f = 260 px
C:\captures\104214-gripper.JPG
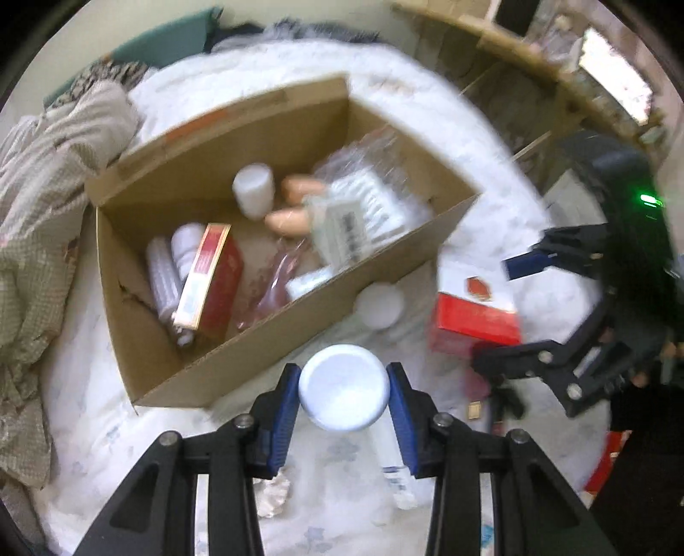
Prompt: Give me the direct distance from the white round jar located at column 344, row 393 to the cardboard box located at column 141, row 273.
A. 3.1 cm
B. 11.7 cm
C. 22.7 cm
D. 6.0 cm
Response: C

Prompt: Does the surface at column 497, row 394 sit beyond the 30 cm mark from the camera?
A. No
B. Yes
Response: A

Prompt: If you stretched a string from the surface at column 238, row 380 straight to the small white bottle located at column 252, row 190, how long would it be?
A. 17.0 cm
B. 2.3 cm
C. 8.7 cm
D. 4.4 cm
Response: A

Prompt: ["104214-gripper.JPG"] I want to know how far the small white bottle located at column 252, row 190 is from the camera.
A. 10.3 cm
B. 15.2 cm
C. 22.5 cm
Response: C

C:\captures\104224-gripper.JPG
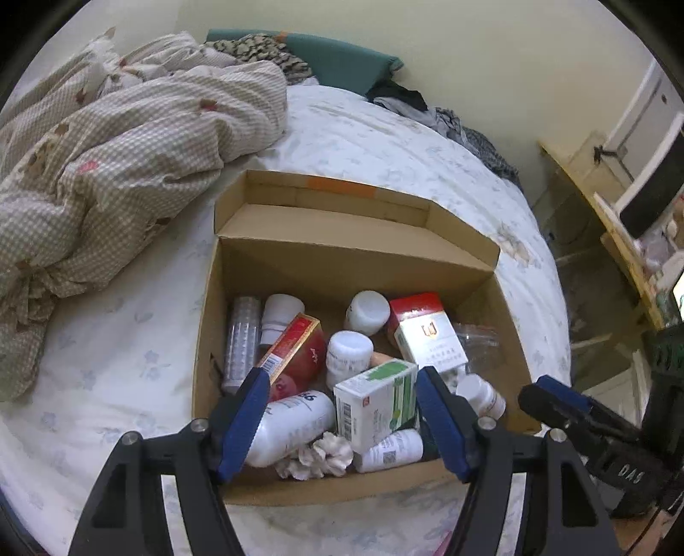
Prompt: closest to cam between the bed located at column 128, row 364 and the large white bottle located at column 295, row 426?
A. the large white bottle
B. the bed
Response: A

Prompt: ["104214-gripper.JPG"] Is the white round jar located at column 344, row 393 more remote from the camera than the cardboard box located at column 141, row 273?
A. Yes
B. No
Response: B

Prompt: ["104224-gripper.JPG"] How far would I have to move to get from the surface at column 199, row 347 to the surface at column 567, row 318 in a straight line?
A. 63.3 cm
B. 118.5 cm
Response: A

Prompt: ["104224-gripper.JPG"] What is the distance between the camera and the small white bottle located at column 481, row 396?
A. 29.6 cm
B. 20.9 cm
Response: B

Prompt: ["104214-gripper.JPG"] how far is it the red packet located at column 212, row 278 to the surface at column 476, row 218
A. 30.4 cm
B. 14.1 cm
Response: A

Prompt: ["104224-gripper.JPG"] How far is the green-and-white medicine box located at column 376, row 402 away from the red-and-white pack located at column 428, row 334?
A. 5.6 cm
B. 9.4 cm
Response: B

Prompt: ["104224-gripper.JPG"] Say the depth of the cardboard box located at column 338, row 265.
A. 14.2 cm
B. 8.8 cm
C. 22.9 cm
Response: C

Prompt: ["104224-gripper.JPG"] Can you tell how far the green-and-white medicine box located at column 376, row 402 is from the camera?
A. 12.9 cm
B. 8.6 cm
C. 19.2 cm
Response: C

